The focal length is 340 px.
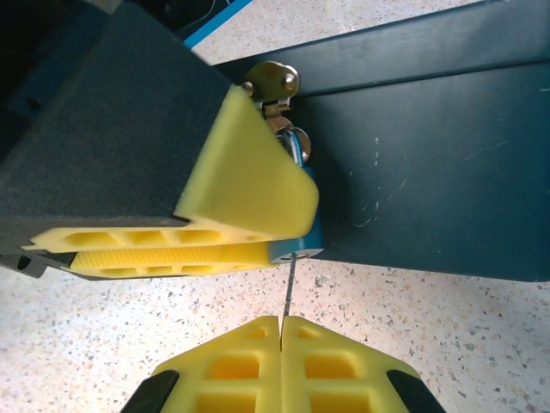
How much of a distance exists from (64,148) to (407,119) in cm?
8.9

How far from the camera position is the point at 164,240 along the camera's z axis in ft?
0.261

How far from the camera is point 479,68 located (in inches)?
3.50

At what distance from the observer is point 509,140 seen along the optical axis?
0.090 metres

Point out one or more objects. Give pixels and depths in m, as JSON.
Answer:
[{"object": "tin box", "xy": [430, 172], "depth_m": 0.100}]

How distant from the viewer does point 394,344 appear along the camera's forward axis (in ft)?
0.553

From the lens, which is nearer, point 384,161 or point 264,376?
point 264,376

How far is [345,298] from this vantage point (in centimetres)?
19.3

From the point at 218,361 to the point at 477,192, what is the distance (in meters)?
0.083

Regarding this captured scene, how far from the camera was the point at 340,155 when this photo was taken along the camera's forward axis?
111 mm

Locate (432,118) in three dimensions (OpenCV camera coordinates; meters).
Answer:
(0.045, -0.026, 0.097)

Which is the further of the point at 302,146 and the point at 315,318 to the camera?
the point at 315,318

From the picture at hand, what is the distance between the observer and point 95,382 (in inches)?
9.13

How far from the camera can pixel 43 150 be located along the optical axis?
0.064 meters

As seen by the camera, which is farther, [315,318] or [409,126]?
[315,318]

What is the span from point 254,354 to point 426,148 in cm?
7.5

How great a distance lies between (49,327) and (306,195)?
30.0 cm

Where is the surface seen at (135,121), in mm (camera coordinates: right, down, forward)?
(-29, -18, 70)
